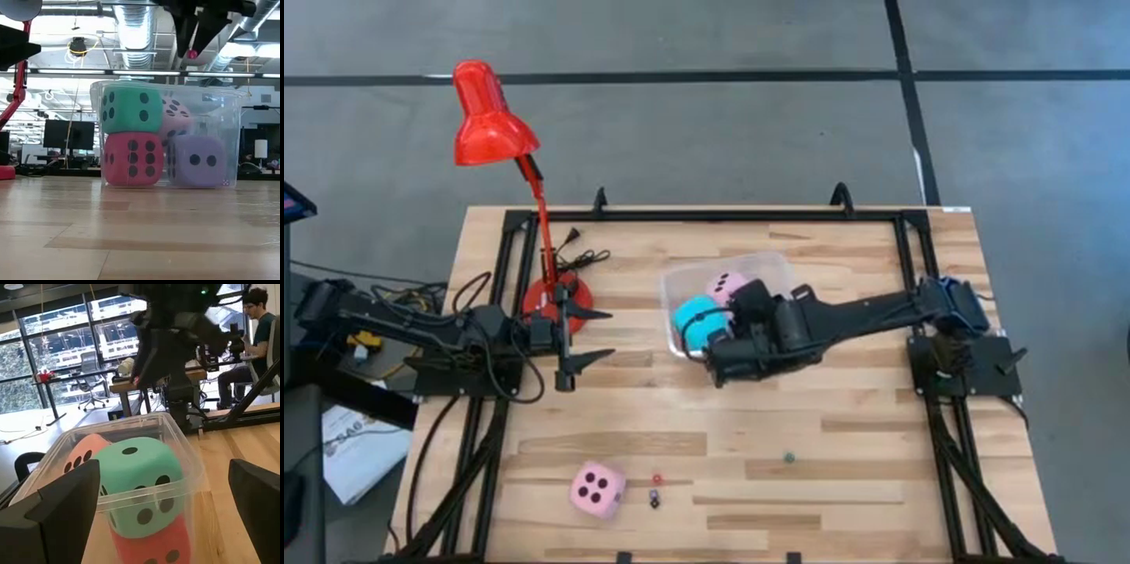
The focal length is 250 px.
**Question:** How much deeper does point (80,331) sit in the image than the bin at pixel (151,423) (centimetres)?
**Answer:** 380cm

**Question:** Determine the distance from the bin at pixel (151,423) to point (80,331). (Unit: centimetres)
**Answer:** 423cm

**Question:** Now find how far point (2,476) is from point (26,366). (Unit: centimetres)
**Answer:** 238cm

